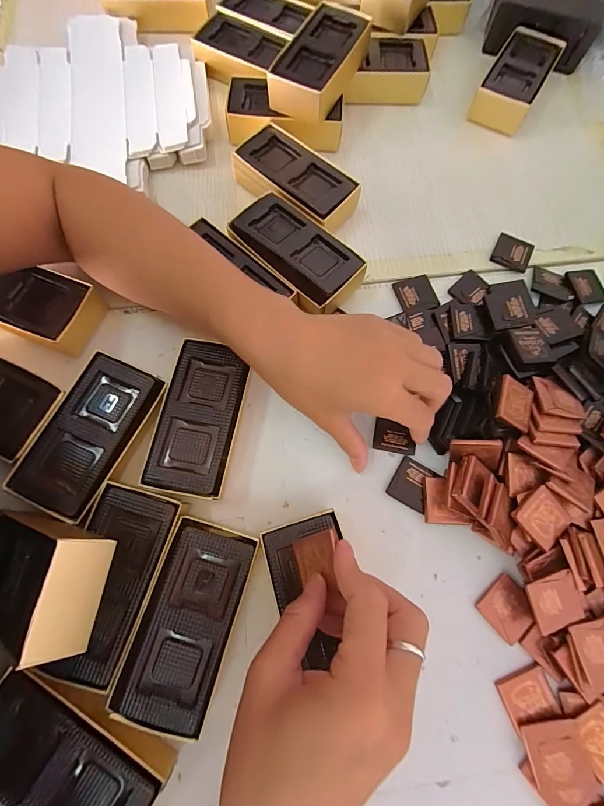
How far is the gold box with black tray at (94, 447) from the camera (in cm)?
26.9
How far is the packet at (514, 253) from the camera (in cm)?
33.6
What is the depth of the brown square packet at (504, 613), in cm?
25.5
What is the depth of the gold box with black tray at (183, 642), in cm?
23.8
